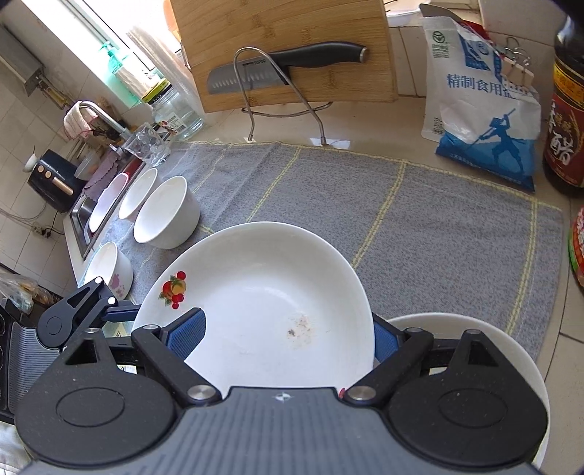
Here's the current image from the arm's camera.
Could you tell me how far apart pixel (509,232) and pixel (471,111) really are in centimeters? 11.7 centimeters
Could you tell me how far apart pixel (300,199) and pixel (308,116) really are in centimeters? 17.0 centimeters
Could you tell me how far apart pixel (294,185) and pixel (355,81) really are in centimeters? 14.3 centimeters
Which of these two is further from the camera: pixel (308,116), pixel (300,199)? pixel (308,116)
How far away from the viewer does pixel (471,111) sit in centimeters? 18.7 centimeters
